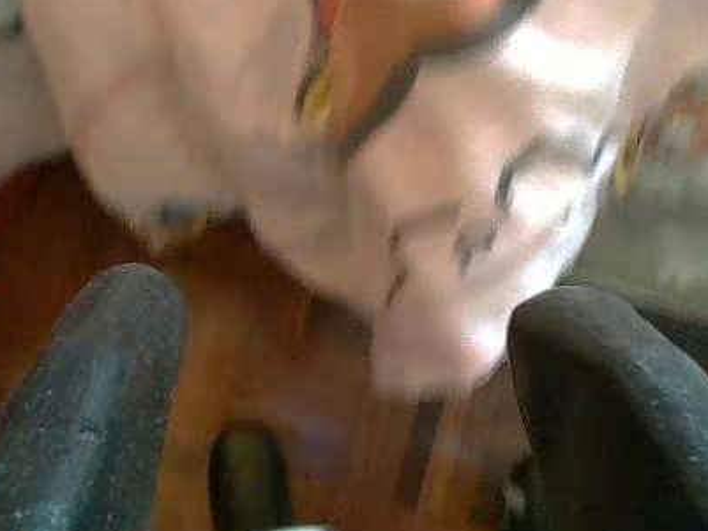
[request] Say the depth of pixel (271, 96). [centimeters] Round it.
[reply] 28
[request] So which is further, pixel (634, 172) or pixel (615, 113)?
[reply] pixel (634, 172)
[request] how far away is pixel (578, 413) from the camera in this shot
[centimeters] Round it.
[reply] 8
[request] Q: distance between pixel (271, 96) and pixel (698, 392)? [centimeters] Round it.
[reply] 23
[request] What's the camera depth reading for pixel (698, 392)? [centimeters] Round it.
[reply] 7
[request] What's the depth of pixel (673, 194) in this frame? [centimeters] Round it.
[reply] 36
